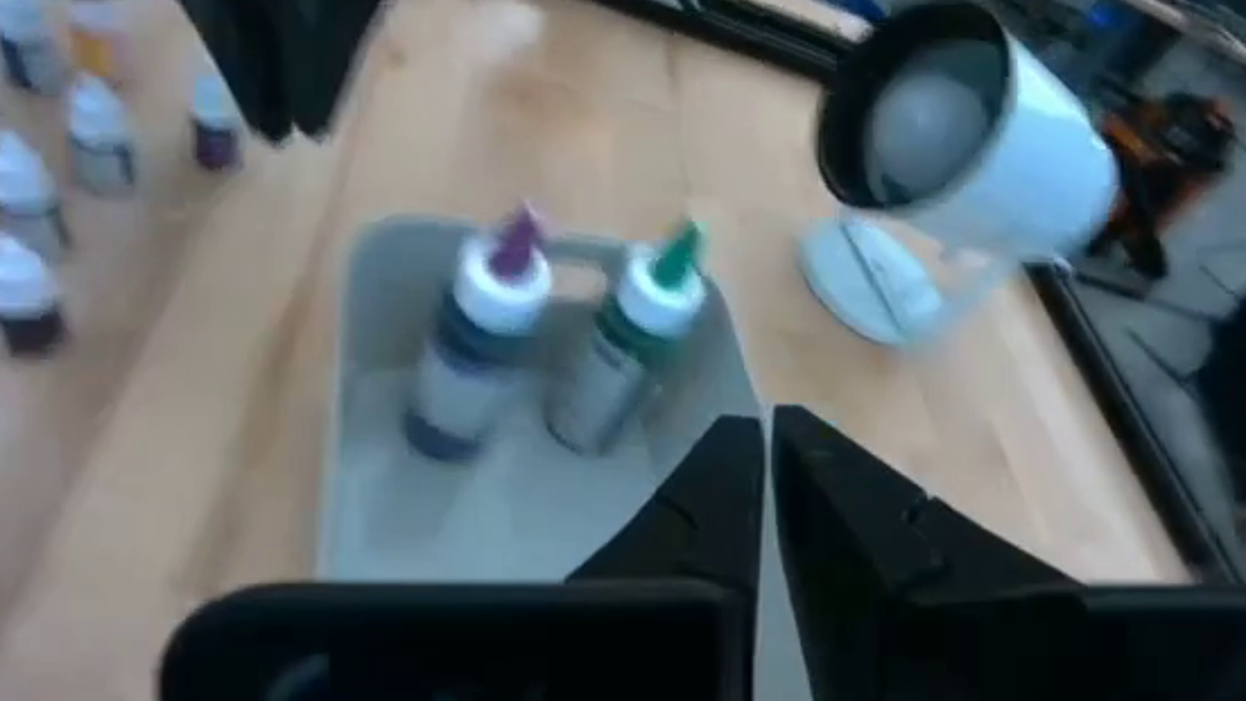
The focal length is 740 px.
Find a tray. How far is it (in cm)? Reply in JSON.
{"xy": [498, 518], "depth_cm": 27.8}
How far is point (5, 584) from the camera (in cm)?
20.6
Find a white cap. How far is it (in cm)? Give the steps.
Pixel: (16, 281)
Opposite edges: (16, 240), (16, 315)
Span in the image = 315 - 240 = 75 px
True span ≈ 2.4 cm
Depth = focal length × true span / span in the image = 740 × 2.4 / 75 = 23.7 cm
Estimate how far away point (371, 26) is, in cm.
25.3
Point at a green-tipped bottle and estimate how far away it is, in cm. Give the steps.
Pixel: (643, 322)
Opposite edges: (597, 314), (665, 354)
Span in the image = √((665 - 597)² + (354 - 314)²) = 79 px
True span ≈ 2.8 cm
Depth = focal length × true span / span in the image = 740 × 2.8 / 79 = 26.2 cm
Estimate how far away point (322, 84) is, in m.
0.24
